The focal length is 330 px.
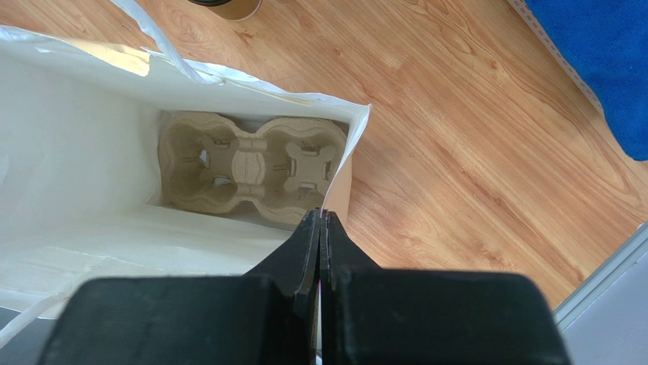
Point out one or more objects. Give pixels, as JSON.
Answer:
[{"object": "pulp cup carrier", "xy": [251, 167]}]

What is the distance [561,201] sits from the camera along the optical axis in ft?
1.280

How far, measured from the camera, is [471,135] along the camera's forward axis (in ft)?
1.270

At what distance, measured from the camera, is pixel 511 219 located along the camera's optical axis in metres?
0.395

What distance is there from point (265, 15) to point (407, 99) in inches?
7.66

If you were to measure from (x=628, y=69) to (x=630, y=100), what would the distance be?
25mm

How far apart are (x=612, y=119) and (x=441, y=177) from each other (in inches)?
6.44

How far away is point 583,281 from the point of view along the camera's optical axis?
399 mm

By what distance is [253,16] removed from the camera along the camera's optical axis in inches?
15.10

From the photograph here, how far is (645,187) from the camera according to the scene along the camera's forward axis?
385mm

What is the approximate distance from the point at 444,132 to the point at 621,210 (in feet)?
0.768

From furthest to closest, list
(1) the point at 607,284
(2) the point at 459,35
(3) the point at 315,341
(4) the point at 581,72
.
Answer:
(1) the point at 607,284
(2) the point at 459,35
(4) the point at 581,72
(3) the point at 315,341

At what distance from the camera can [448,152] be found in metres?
0.390

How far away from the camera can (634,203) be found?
38.7 centimetres

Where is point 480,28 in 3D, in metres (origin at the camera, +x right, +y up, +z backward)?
(0.186, 0.177, -0.375)

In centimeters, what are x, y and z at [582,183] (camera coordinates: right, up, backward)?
(31.6, -0.3, -38.7)

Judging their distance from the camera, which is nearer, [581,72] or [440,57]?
[581,72]
